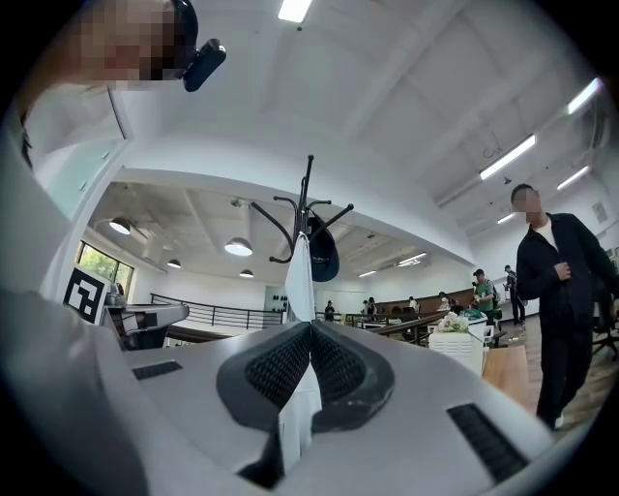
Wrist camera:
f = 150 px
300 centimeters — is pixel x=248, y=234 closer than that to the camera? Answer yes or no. no
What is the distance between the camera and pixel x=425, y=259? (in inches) I'd estimate 189.1 inches.
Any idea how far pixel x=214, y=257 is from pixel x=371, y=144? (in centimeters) Best guess: 621.9 centimeters.
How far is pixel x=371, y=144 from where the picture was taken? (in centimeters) Approximately 214.7 centimeters.
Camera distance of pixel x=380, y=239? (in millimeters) Roughly 4545 millimeters.
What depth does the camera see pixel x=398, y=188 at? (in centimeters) Roughly 223.3 centimeters.
